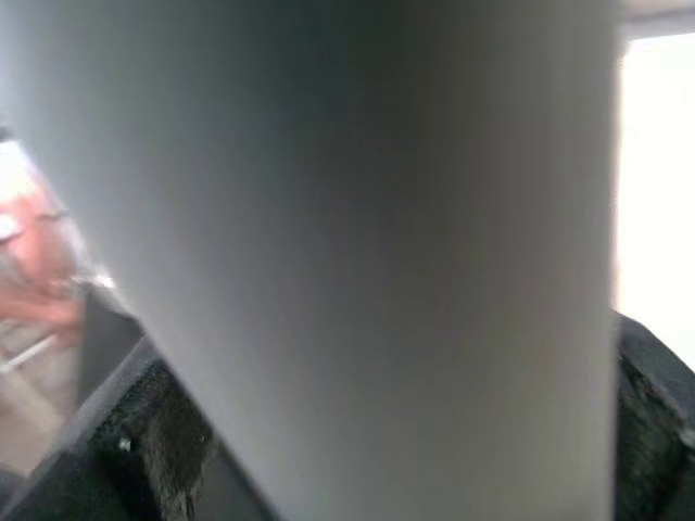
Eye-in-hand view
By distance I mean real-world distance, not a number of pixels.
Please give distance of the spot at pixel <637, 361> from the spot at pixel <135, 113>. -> About 7.2 cm.
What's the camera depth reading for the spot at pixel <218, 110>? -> About 4.0 cm.
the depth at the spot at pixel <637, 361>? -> About 6.3 cm.
